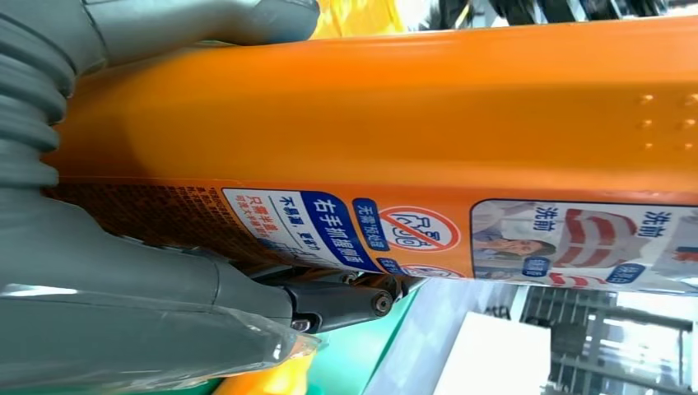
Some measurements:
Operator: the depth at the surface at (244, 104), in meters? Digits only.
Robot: 0.084
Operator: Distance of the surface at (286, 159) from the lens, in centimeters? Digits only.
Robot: 8.5
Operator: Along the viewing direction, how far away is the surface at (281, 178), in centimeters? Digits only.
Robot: 8.8
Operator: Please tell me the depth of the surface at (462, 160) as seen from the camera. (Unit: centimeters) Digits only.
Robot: 7.4
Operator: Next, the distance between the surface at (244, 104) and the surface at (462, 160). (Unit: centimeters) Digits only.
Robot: 5.0
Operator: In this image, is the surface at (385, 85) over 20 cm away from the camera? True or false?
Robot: false
